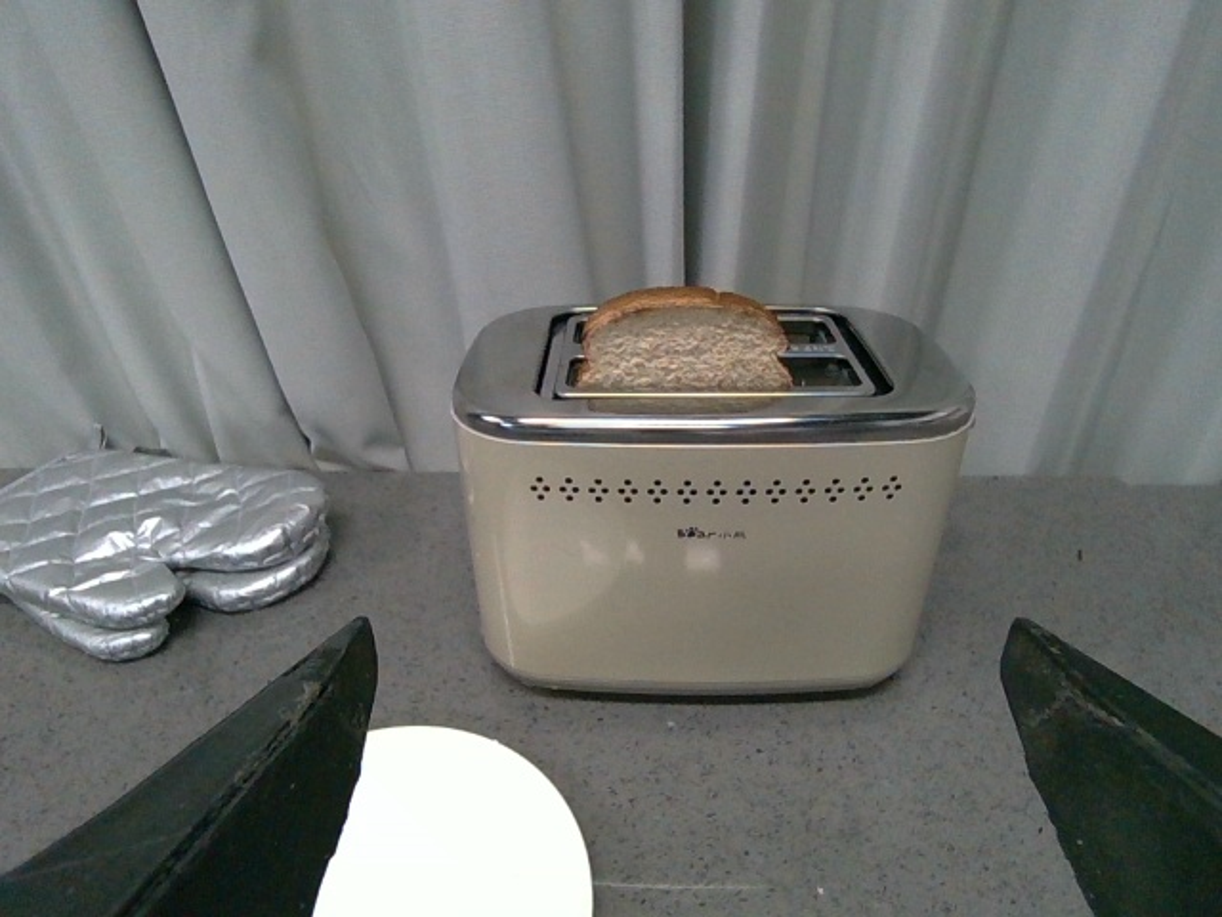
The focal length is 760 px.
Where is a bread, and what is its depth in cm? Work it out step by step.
Location: (686, 341)
Opposite edges: (583, 340), (787, 340)
Apparent size = 787 - 583 = 204 px
Real size ~ 9.5 cm
Depth = focal length * real size / apparent size = 760 * 9.5 / 204 = 35.4 cm
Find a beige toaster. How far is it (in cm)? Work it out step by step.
Location: (709, 543)
Opposite edges: (464, 500), (949, 503)
Apparent size = sqrt((949 - 464)**2 + (503 - 500)**2) = 485 px
Real size ~ 23.5 cm
Depth = focal length * real size / apparent size = 760 * 23.5 / 485 = 36.8 cm
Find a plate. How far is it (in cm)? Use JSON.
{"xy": [461, 831], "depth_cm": 36.1}
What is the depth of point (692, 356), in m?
0.351
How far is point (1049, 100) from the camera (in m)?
0.510
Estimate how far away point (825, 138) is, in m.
0.544
